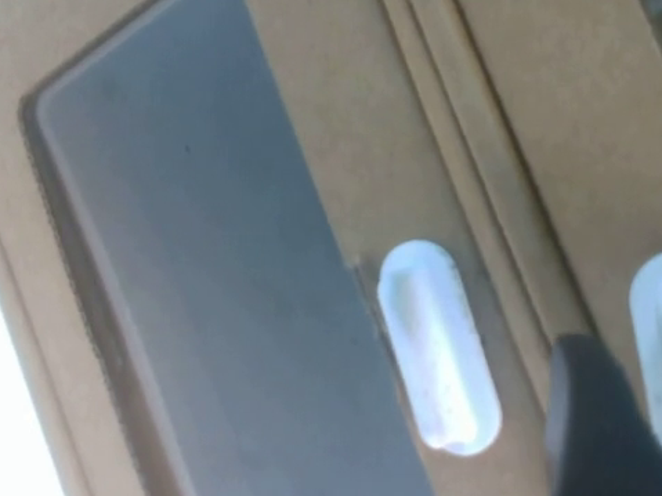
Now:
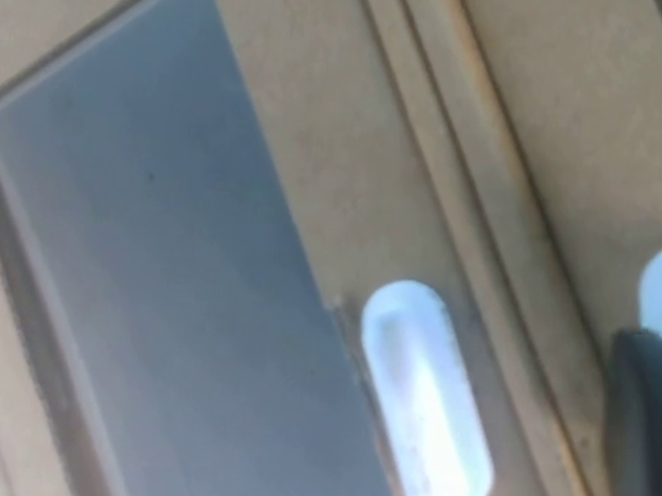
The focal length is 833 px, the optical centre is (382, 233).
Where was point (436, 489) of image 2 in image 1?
[448, 429]
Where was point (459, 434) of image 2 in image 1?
[468, 379]
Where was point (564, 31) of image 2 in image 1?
[556, 3]
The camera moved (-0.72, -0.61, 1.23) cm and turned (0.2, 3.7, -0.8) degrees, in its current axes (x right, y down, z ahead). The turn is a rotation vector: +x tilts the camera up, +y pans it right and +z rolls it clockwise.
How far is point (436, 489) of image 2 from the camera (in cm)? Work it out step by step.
In image 1: (448, 429)
Lens distortion: small
Corrected for the turn = (448, 429) rotated by (-0.2, -3.7, 0.8) degrees = (391, 432)
Disparity in y = 432 - 489 = -57 px
Pixels from centre = 432 - 233 = 199 px
Depth = (focal length * move down - pixels from centre * move ahead) / disparity = (833 * (-0.61) - 199 * 1.23) / (-57) = (-508.13 - 244.77) / (-57) = -752.9 / (-57) = 13.2 cm
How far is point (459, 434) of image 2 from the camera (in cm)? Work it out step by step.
In image 1: (468, 379)
Lens distortion: small
Corrected for the turn = (468, 379) rotated by (-0.2, -3.7, 0.8) degrees = (412, 382)
Disparity in y = 382 - 434 = -52 px
Pixels from centre = 382 - 233 = 149 px
Depth = (focal length * move down - pixels from centre * move ahead) / disparity = (833 * (-0.61) - 149 * 1.23) / (-52) = (-508.13 - 183.27) / (-52) = -691.4 / (-52) = 13.3 cm
